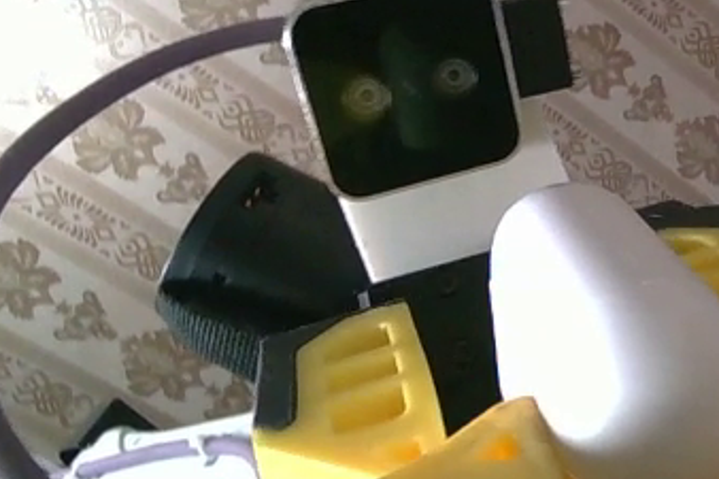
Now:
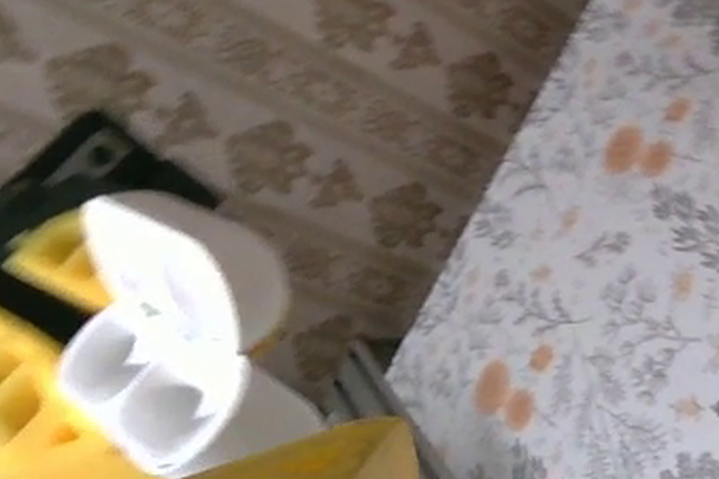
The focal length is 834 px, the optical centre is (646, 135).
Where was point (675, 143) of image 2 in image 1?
out of view
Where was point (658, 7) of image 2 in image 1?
out of view
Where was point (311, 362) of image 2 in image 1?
hidden
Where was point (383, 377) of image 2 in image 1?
out of view
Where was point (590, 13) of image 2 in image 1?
out of view
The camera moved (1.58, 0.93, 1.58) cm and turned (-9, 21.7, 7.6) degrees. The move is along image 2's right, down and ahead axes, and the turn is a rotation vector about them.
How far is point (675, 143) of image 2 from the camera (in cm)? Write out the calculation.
In image 1: out of view, so can't triangulate
Depth: about 59.5 cm
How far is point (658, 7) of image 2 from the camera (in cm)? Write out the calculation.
In image 1: out of view, so can't triangulate
Depth: about 67.9 cm
